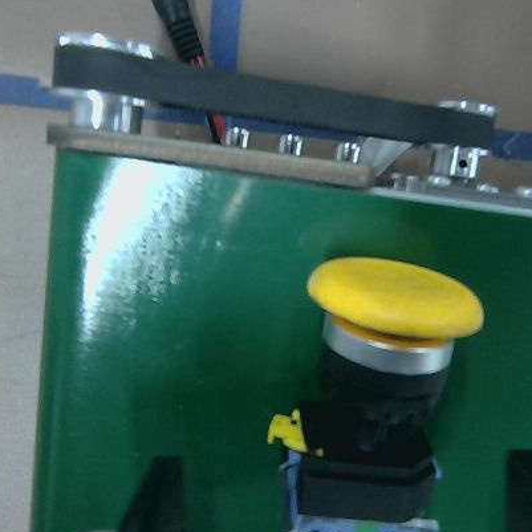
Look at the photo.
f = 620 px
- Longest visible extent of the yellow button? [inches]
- About 1.6 inches
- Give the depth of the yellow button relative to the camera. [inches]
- About 5.4 inches
